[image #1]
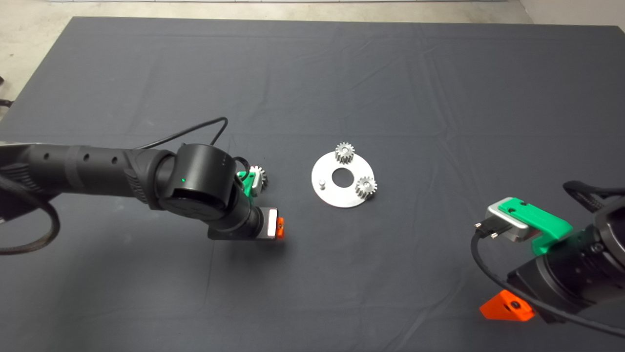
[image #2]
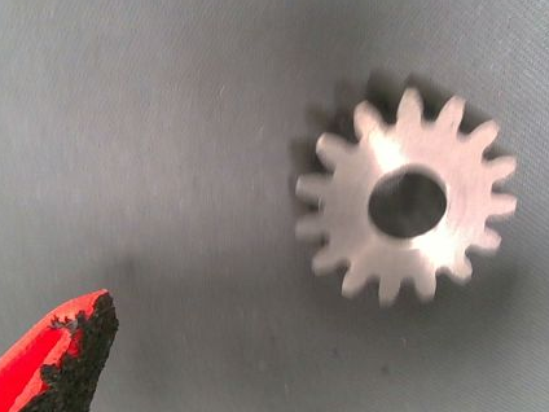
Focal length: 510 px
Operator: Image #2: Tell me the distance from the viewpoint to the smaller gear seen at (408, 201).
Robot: 3.9 in
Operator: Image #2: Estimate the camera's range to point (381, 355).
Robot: 5.4 in
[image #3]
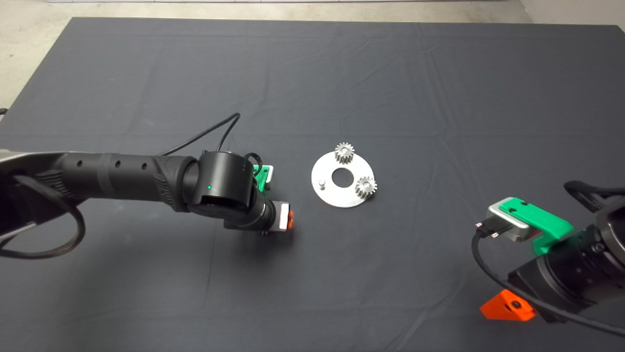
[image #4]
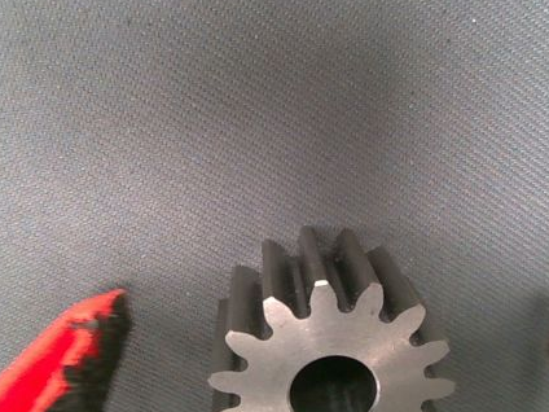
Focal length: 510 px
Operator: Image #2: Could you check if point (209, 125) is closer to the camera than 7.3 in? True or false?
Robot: true
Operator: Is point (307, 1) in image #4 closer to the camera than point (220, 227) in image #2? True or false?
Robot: true
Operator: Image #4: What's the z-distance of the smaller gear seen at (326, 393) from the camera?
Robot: 3.5 in
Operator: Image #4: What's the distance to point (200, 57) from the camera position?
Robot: 3.6 in
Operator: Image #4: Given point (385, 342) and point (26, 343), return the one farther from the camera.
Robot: point (26, 343)
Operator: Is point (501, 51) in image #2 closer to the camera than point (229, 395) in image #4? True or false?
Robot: false
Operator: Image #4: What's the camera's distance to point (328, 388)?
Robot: 3.6 in
